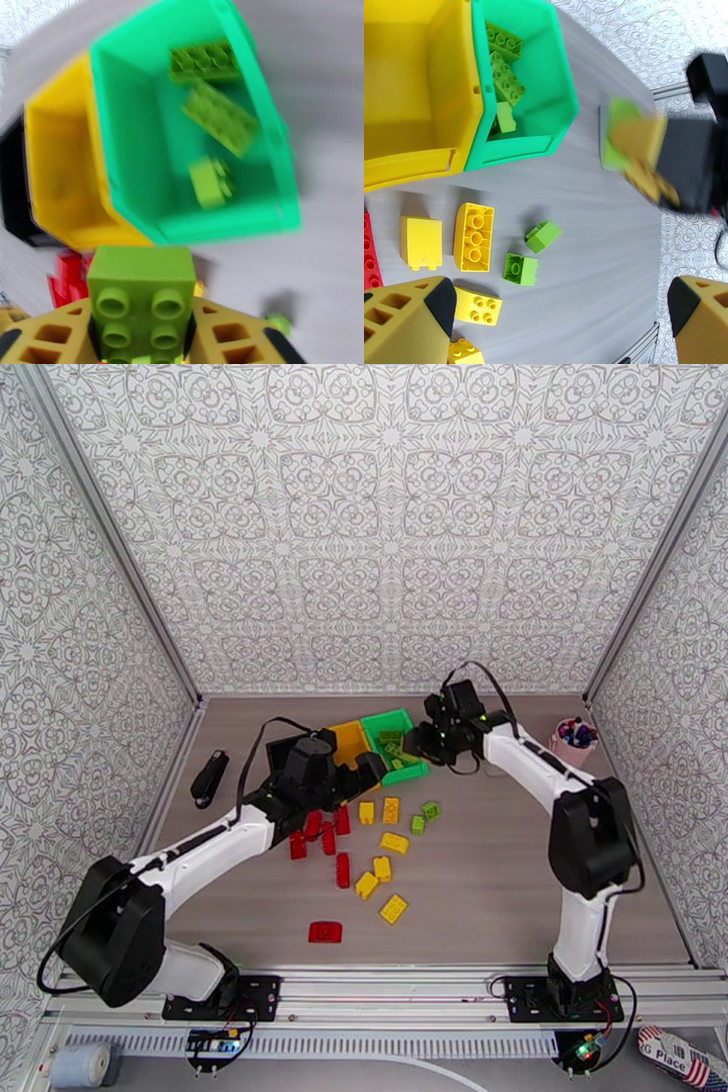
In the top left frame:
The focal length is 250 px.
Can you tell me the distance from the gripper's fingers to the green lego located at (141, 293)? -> 30 mm
